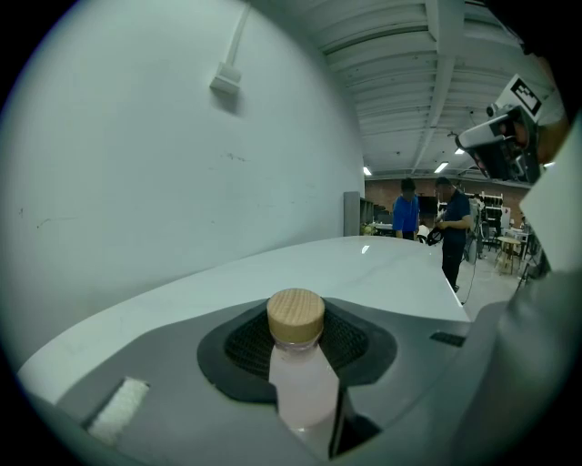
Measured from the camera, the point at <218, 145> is 32 cm away.
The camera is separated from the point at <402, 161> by 338 cm.
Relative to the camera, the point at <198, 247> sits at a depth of 31 cm.
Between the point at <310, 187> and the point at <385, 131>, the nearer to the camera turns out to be the point at <310, 187>.
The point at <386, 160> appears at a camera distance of 352 cm.
